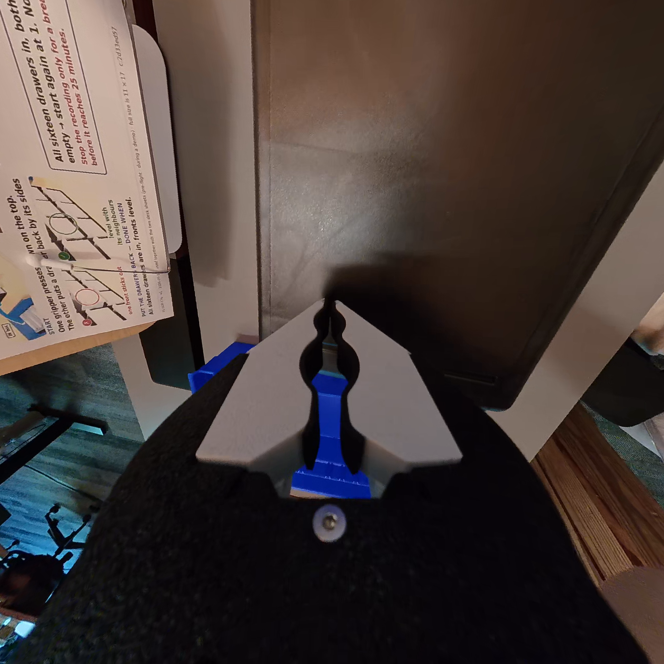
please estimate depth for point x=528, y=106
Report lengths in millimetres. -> The depth is 100 mm.
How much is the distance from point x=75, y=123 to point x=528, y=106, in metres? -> I get 0.285 m.
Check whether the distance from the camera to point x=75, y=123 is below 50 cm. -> Yep
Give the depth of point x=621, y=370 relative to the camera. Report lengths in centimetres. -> About 39.7 cm from the camera.
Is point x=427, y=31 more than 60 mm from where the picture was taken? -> Yep
